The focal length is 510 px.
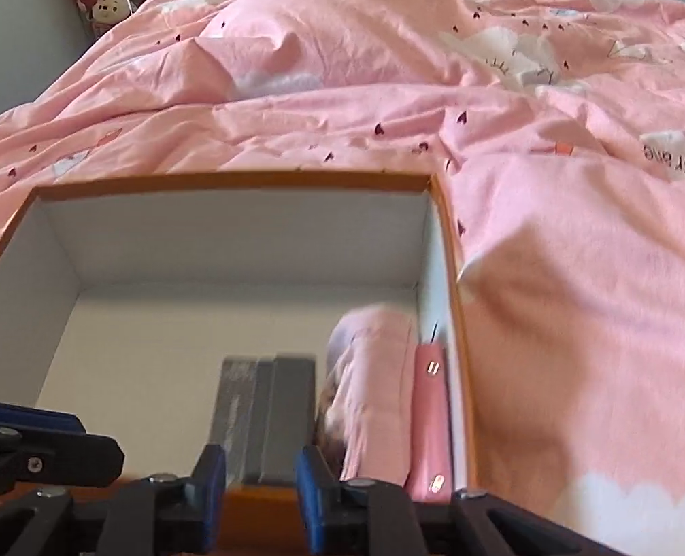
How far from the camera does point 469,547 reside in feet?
0.237

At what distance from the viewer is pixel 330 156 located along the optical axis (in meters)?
0.484

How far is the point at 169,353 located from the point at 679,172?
22.29 inches

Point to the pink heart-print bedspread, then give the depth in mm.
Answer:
(611, 300), 276 mm

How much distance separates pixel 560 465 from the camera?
0.727 ft

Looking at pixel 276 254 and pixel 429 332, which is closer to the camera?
pixel 429 332

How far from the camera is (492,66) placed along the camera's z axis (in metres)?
0.605

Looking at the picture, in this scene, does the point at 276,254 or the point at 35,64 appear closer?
the point at 276,254

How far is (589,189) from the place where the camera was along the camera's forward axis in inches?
13.17

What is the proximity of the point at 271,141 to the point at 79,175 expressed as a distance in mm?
208

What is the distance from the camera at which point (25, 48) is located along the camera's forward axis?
1.510 metres

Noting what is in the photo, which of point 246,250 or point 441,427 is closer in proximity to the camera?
point 441,427

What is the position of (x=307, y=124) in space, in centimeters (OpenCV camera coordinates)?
(-3.7, -18.2, 58.3)

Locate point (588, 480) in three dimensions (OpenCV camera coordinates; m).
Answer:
(0.119, 0.089, 0.207)

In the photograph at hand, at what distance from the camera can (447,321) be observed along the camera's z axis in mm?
271

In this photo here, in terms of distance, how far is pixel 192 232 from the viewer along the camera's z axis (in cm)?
37.3

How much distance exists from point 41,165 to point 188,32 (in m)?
0.440

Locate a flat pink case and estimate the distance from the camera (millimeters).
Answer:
(432, 417), 255 millimeters

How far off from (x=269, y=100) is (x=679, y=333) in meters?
0.526
